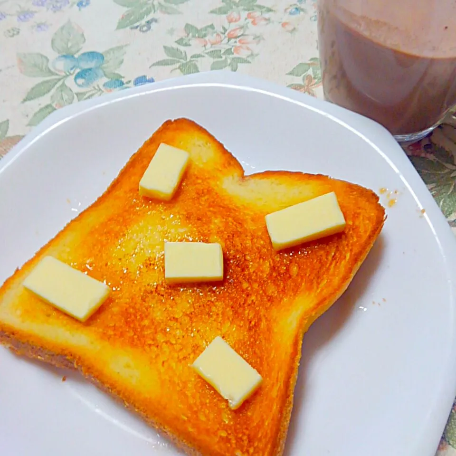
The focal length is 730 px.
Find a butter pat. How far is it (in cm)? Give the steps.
Position in the image: (67, 288)
Edges: (31, 272), (101, 304)
Size in the image = sqrt((101 - 31)**2 + (304 - 272)**2) = 77 px
Actual size ~ 2.5 cm
Depth = focal length * actual size / size in the image = 730 * 2.5 / 77 = 23.7 cm
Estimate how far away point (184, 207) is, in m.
0.254
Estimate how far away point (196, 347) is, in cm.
23.1
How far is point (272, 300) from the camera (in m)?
0.238
